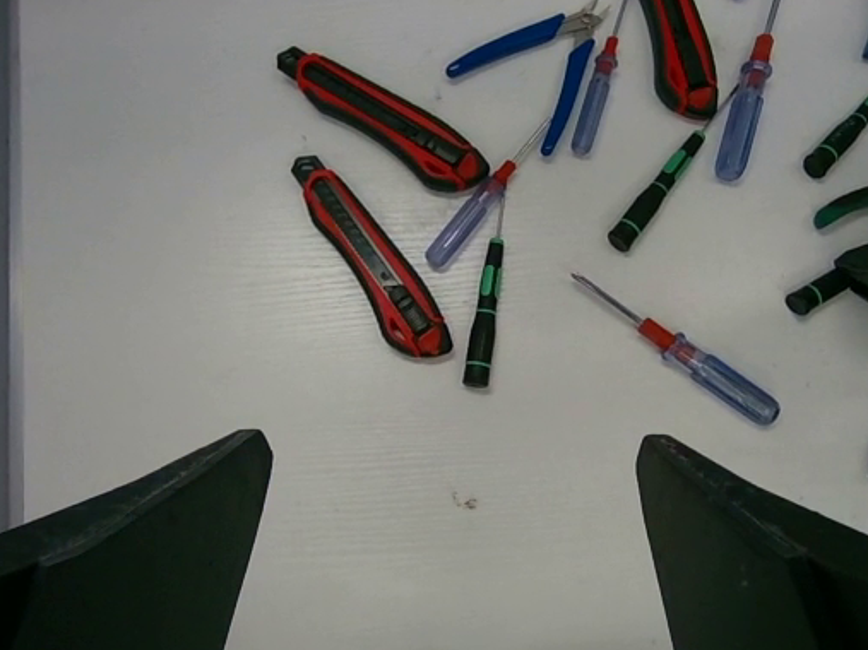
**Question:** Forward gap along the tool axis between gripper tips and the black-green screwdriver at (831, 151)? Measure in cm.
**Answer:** 31

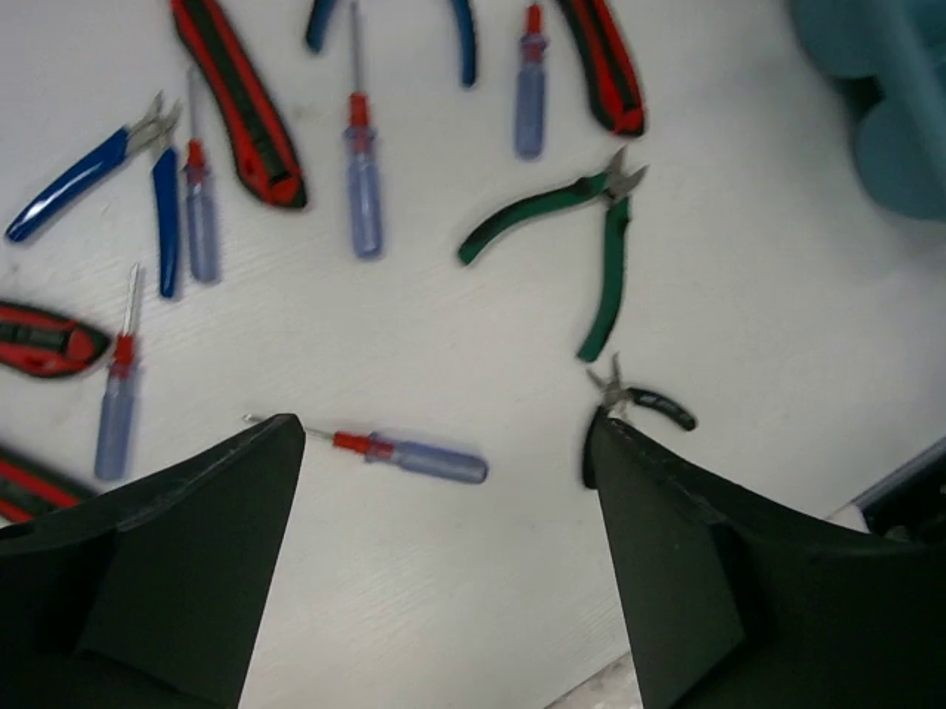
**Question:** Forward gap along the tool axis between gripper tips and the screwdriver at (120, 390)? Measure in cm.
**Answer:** 12

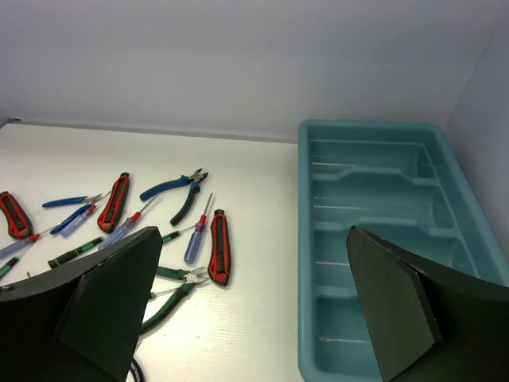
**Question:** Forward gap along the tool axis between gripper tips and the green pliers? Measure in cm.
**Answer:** 15

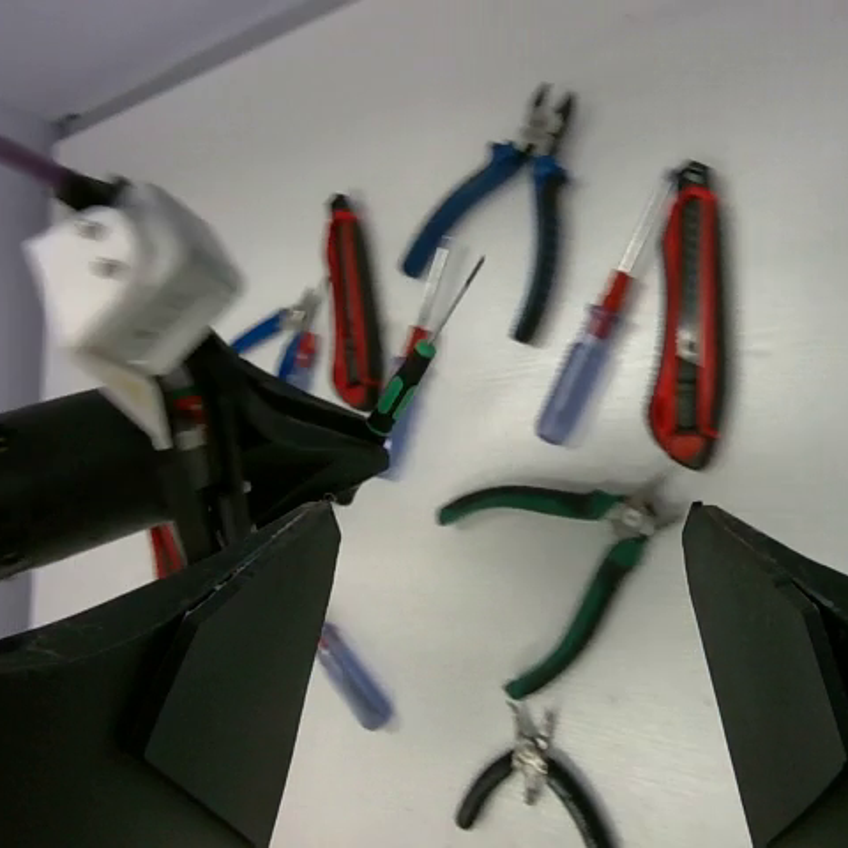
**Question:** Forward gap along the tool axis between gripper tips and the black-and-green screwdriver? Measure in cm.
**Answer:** 24

